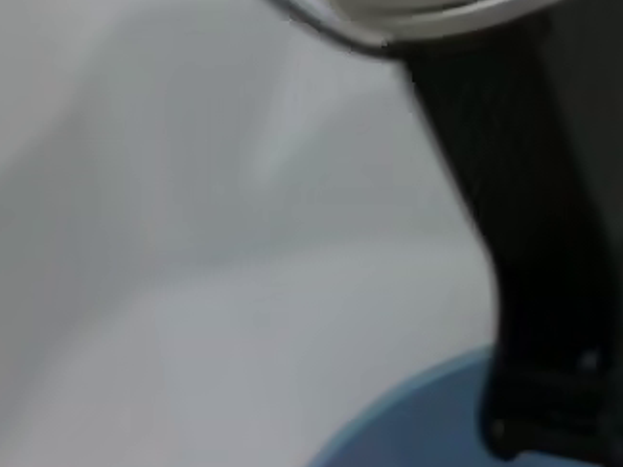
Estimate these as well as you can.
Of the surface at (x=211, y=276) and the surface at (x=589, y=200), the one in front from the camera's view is the surface at (x=589, y=200).
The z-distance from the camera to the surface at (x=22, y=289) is 408 mm.
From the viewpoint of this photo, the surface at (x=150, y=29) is 446 mm away.
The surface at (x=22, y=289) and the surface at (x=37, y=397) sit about 41 mm from each other.
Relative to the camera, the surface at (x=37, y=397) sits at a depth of 389 mm.
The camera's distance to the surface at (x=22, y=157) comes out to 433 mm.
